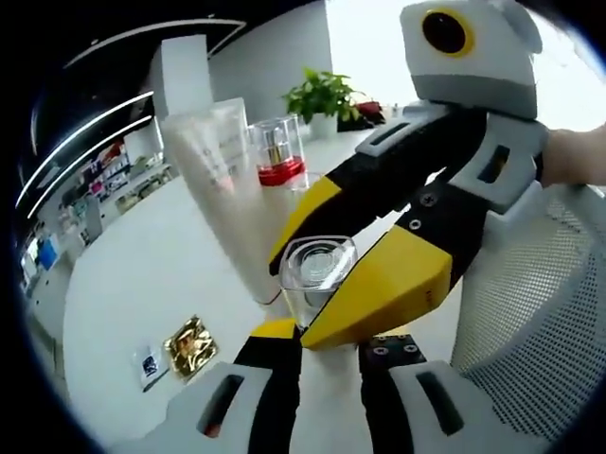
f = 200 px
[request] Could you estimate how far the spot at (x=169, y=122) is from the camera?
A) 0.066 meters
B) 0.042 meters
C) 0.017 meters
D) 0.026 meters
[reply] A
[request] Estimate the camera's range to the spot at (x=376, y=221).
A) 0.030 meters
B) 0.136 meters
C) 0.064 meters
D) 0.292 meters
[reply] D
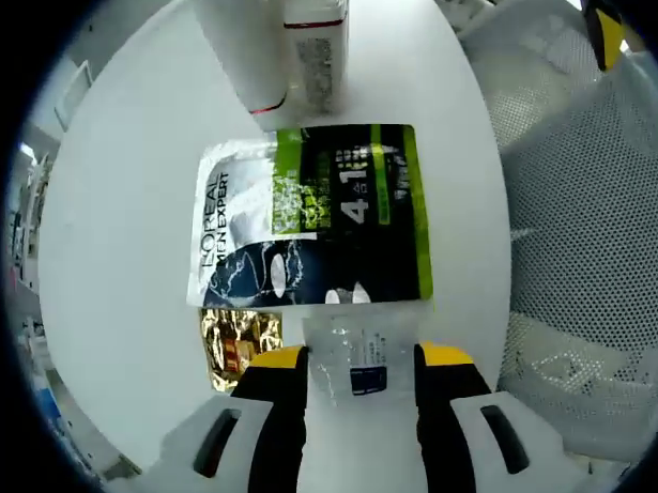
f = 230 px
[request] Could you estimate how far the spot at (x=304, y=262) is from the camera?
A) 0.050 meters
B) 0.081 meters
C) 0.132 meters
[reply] C
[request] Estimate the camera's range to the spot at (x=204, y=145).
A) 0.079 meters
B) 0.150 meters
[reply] B
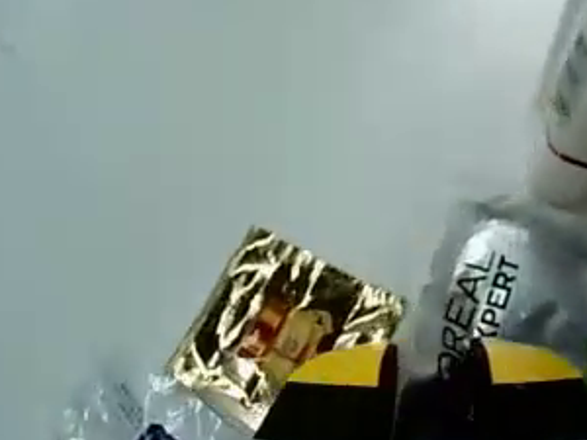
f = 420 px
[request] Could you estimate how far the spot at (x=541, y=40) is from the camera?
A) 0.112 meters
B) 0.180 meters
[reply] B
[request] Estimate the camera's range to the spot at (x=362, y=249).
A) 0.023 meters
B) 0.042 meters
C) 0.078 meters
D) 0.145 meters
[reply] D
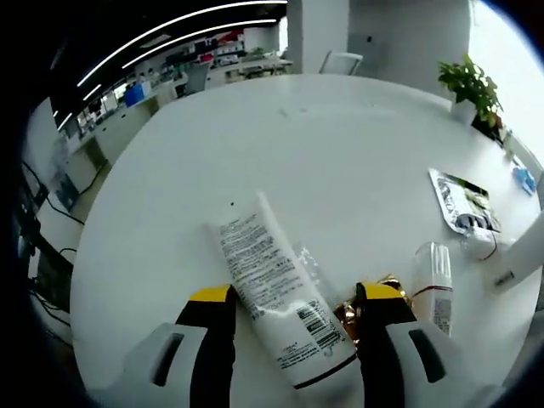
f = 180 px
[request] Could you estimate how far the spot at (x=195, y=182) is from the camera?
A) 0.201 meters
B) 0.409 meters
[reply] A
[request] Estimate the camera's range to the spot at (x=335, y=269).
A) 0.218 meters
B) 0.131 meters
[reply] B
